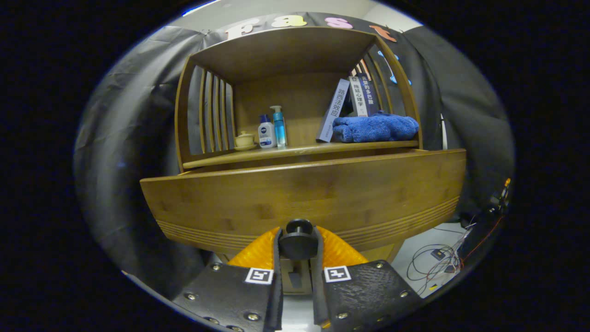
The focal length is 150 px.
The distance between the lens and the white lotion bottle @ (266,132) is 500 mm.
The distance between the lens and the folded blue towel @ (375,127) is 240 mm.
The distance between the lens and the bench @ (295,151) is 253 mm.
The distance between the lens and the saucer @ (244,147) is 507 mm.
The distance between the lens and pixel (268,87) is 544 mm.
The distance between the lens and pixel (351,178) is 152 mm.
